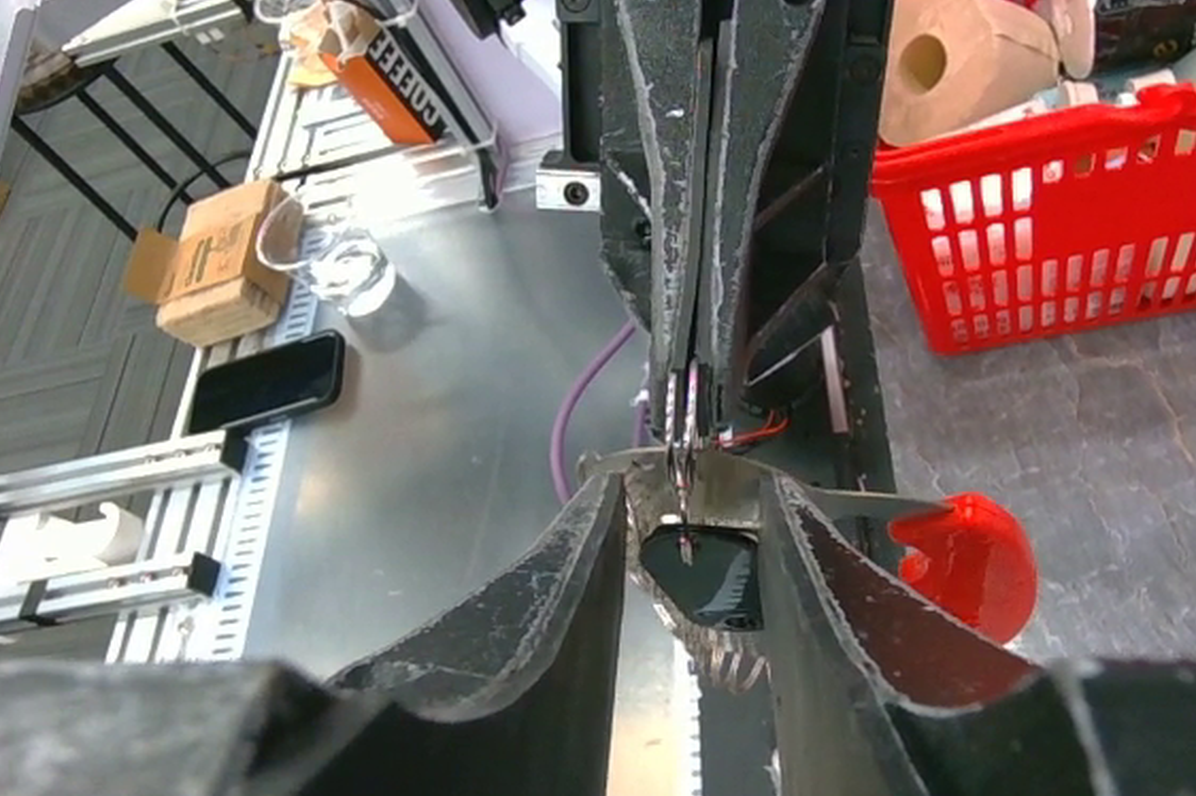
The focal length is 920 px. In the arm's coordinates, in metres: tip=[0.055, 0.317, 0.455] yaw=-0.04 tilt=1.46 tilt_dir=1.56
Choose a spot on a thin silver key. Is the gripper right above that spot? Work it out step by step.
Thin silver key: at (682, 433)
Where the gripper would land: (690, 495)
Offset right in the picture ~ 0.001 m
Offset up in the picture ~ 0.008 m
Picture right, in the arm's axes = (cos(yaw), sin(yaw)) = (cos(-0.04), sin(-0.04)) = (0.999, -0.040)
Picture up, in the arm's axes = (-sin(yaw), cos(yaw)) = (0.040, 0.999)
Move = offset right * picture right + offset up * picture up = 0.001 * (0.999, -0.040) + 0.008 * (0.040, 0.999) = (0.001, 0.008) m
Target = tip + move = (0.055, 0.317) + (0.001, 0.008) = (0.056, 0.325) m
Length of the move = sqrt(0.001**2 + 0.008**2) = 0.008 m
Lined up (within 0.02 m)? 0.008 < 0.02, so yes
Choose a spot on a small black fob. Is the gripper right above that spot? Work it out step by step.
Small black fob: at (707, 575)
Where the gripper would land: (690, 495)
Offset right in the picture ~ 0.000 m
Offset up in the picture ~ -0.011 m
Picture right, in the arm's axes = (cos(yaw), sin(yaw)) = (cos(-0.04), sin(-0.04)) = (0.999, -0.040)
Picture up, in the arm's axes = (-sin(yaw), cos(yaw)) = (0.040, 0.999)
Move = offset right * picture right + offset up * picture up = 0.000 * (0.999, -0.040) + (-0.011) * (0.040, 0.999) = (0.000, -0.011) m
Target = tip + move = (0.055, 0.317) + (0.000, -0.011) = (0.055, 0.306) m
Length of the move = sqrt(0.000**2 + (-0.011)**2) = 0.011 m
Lined up (within 0.02 m)? 0.011 < 0.02, so yes
